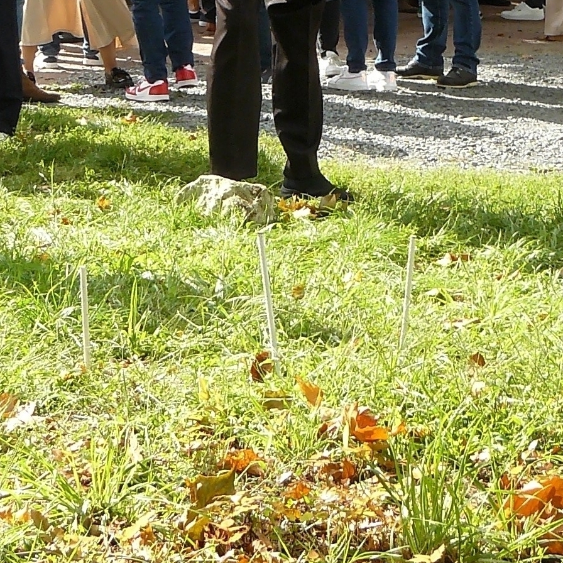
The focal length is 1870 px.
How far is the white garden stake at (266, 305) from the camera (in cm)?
493.8
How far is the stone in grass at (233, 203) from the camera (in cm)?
725.4
